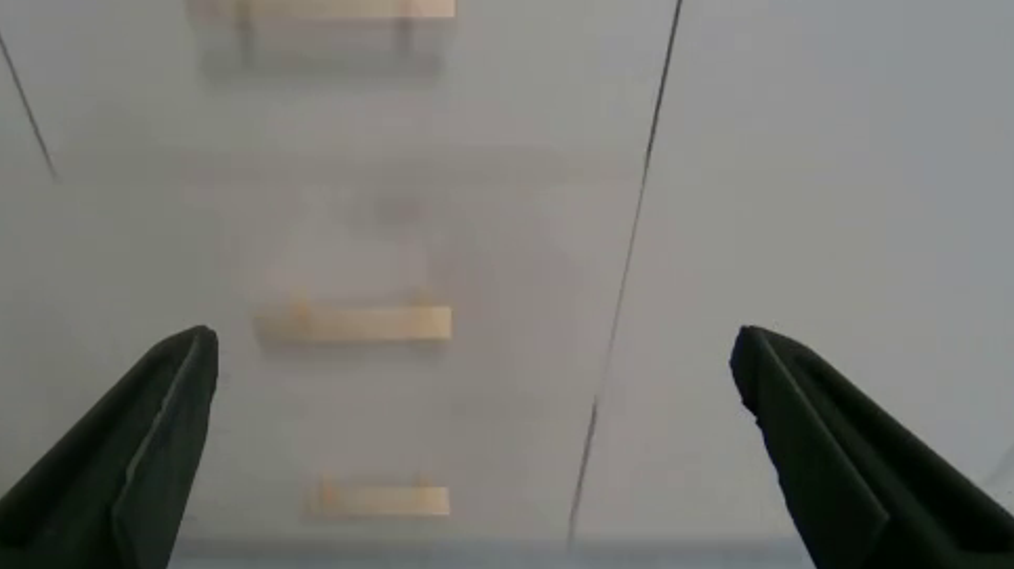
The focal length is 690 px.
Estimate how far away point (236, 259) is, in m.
0.516
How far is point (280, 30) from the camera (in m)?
0.403
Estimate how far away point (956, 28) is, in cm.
39.8
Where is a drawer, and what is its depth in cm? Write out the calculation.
Position in the image: (490, 89)
Edges: (19, 81), (658, 81)
Apparent size = 658 - 19 = 639 px
Actual size ~ 39.5 cm
Distance from the camera = focal length * actual size / apparent size = 690 * 39.5 / 639 = 42.7 cm
